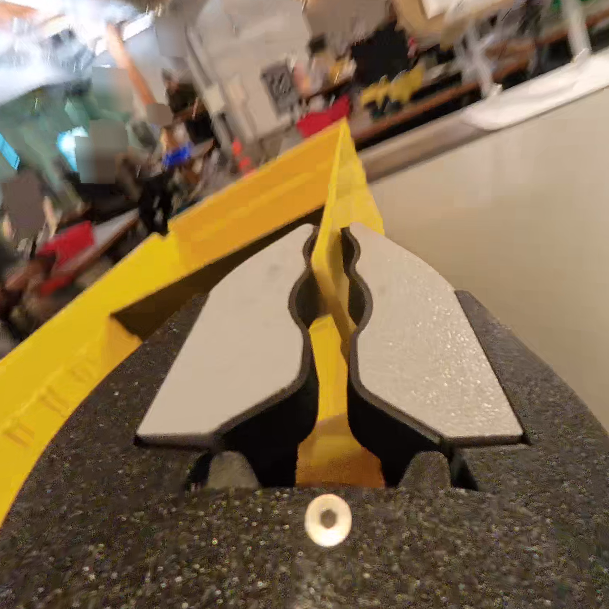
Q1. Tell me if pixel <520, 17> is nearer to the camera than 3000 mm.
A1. Yes

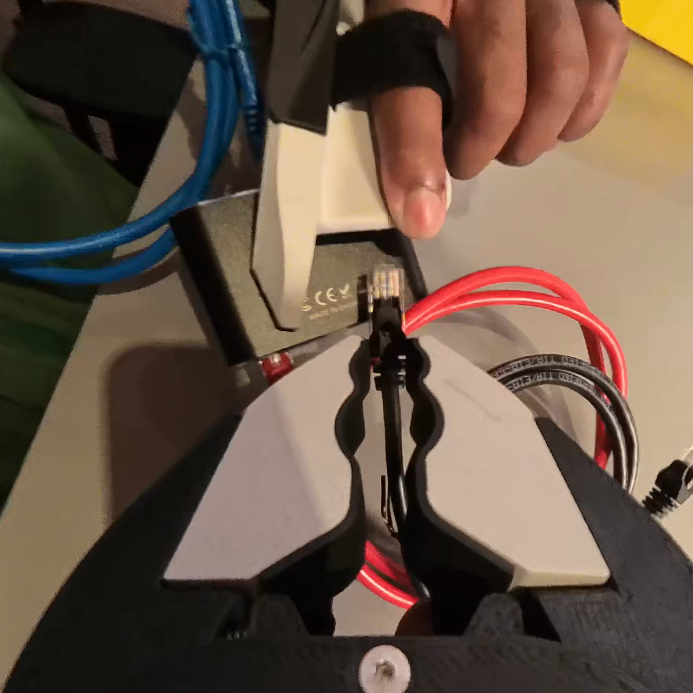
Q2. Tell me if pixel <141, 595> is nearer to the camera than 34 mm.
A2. No

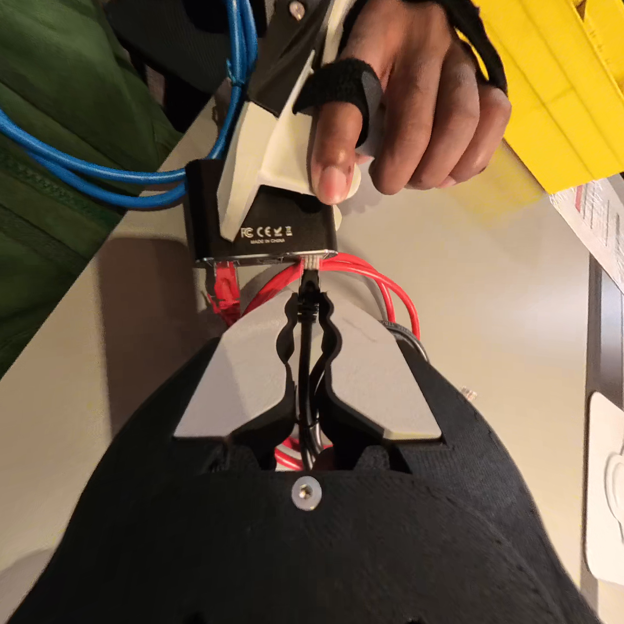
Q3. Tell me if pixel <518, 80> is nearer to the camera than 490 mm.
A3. Yes

